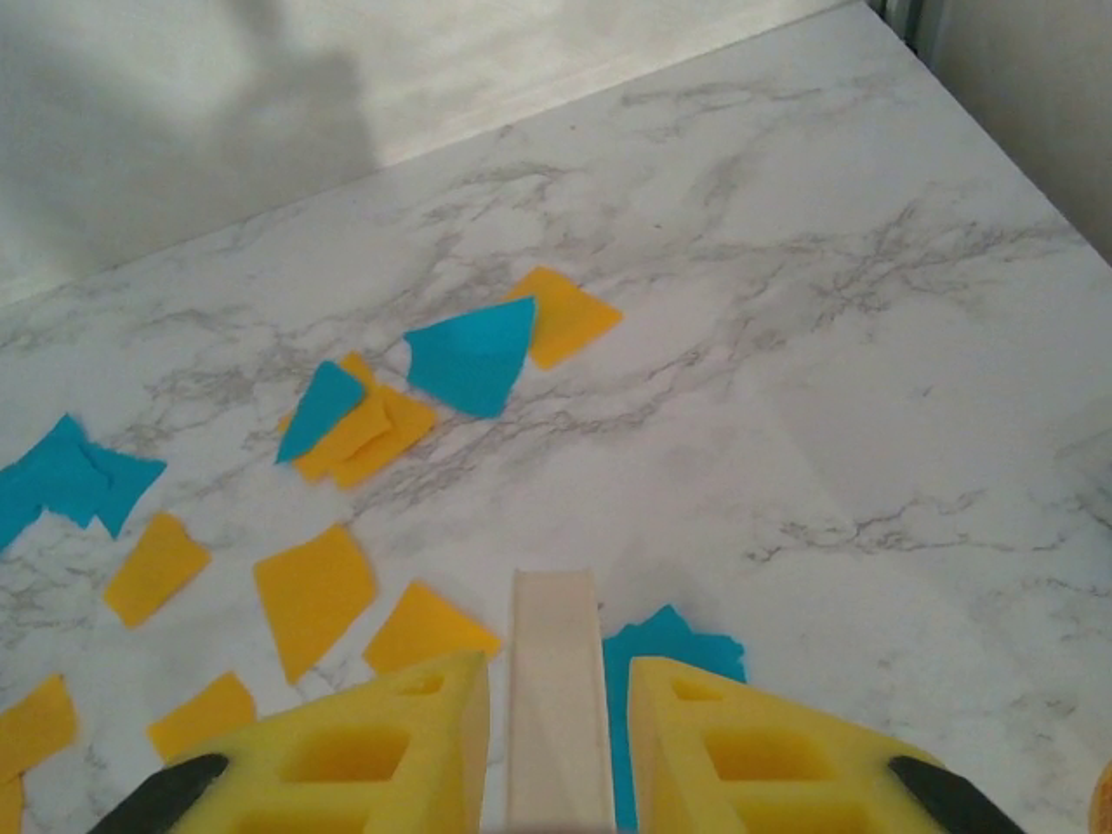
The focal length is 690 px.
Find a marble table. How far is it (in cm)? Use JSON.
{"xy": [834, 348], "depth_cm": 32.4}
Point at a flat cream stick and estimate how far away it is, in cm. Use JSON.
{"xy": [560, 635], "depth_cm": 9.6}
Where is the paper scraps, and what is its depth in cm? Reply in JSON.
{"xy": [469, 353], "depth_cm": 37.6}
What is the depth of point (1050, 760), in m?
0.227
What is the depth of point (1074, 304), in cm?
30.6
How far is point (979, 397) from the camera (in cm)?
29.5
